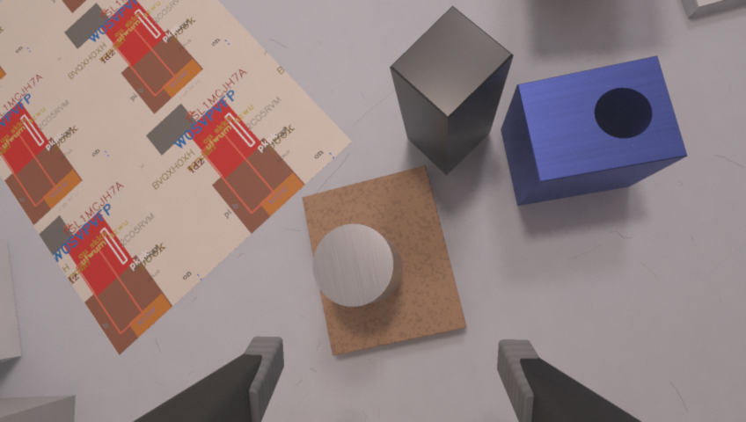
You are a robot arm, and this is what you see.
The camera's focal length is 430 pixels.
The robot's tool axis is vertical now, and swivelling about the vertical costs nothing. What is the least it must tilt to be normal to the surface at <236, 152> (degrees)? 0
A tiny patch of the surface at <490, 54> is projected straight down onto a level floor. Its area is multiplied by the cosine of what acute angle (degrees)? 0
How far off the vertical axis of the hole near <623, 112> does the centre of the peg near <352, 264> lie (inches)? 5.7
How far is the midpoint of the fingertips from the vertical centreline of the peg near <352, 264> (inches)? 1.6
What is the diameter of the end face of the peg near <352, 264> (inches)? 1.6
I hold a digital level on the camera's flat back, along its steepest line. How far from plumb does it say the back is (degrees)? 77
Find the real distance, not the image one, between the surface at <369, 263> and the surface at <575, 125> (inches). 4.6
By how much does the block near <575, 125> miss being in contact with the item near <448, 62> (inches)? 0.3
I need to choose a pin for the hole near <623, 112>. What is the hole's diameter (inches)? 1.0
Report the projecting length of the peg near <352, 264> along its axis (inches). 2.0
